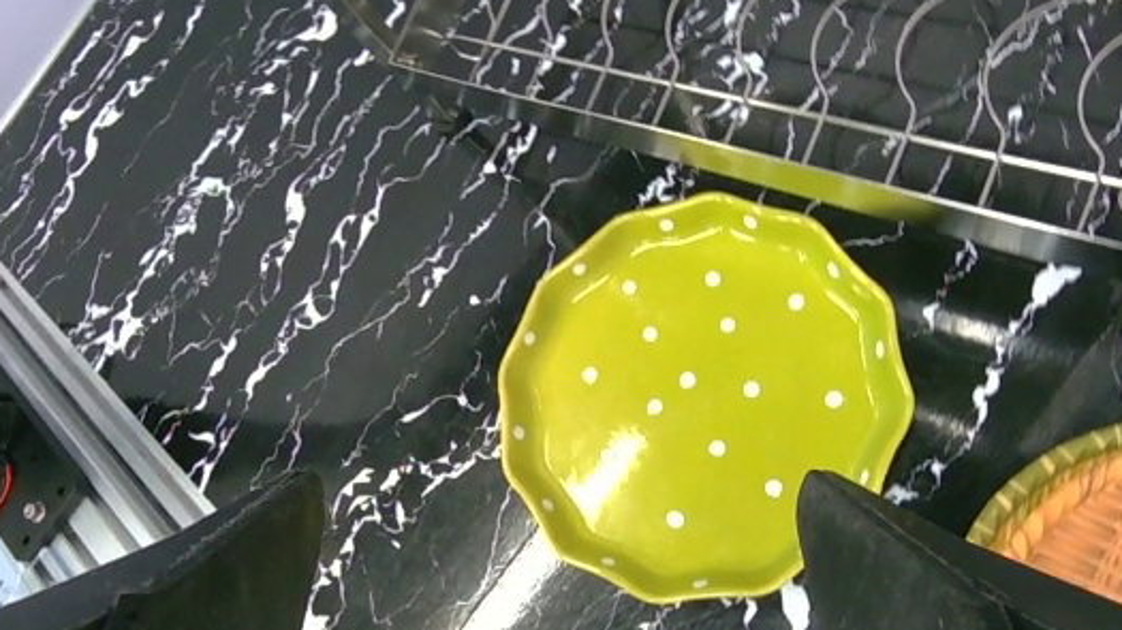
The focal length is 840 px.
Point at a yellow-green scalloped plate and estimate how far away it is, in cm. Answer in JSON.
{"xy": [710, 391], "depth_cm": 40.3}
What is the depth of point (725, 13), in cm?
46.2
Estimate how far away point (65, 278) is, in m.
0.615
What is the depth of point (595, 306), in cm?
43.5
